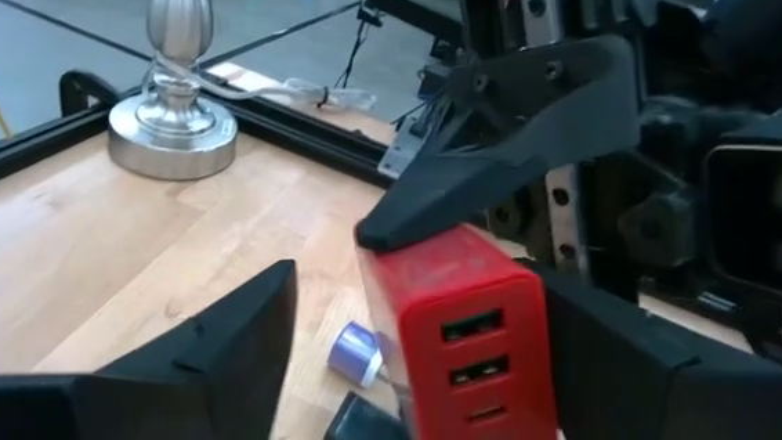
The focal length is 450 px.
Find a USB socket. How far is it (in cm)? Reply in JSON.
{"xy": [487, 321], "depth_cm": 8.2}
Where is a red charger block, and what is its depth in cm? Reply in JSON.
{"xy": [456, 299], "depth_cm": 7.9}
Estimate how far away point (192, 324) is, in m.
0.07
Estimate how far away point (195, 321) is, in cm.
7.4
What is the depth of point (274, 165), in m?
0.51
